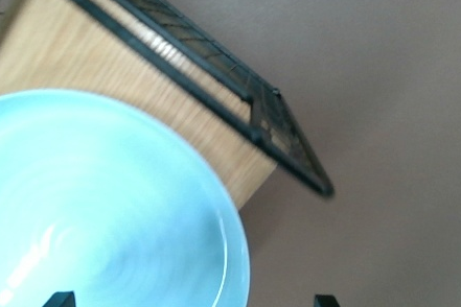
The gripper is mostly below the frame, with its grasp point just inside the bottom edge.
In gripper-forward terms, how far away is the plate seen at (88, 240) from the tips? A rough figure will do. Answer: 2 inches
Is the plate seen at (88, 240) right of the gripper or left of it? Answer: left
